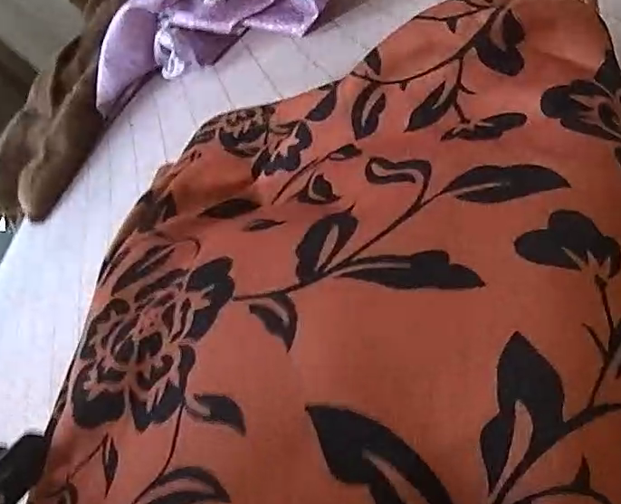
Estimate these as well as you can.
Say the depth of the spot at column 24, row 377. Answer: 38.7cm
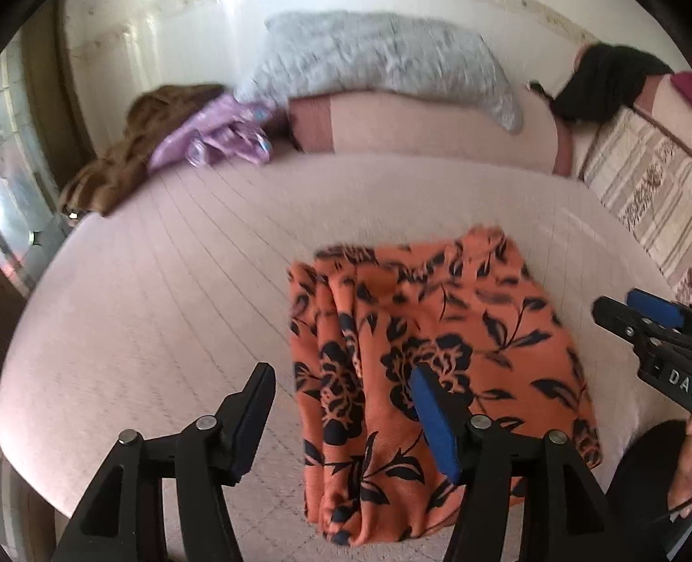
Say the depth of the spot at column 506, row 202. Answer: 44.3cm
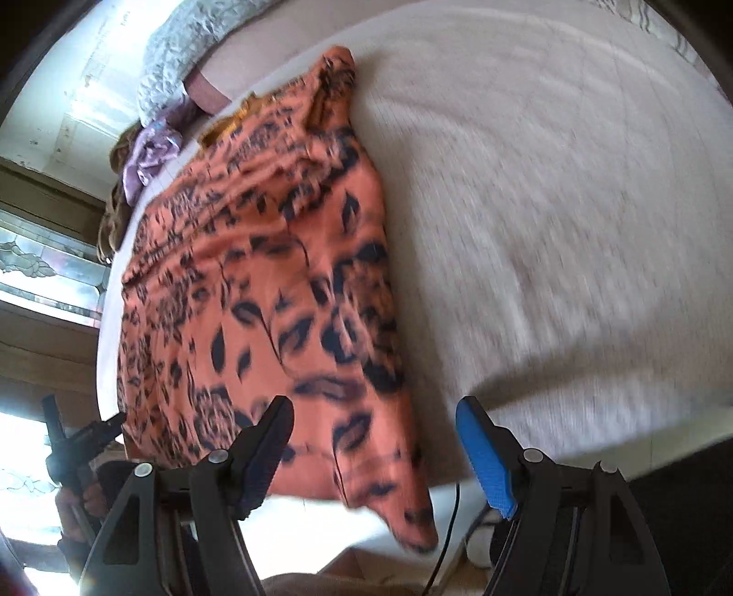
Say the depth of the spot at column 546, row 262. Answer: 10.1cm
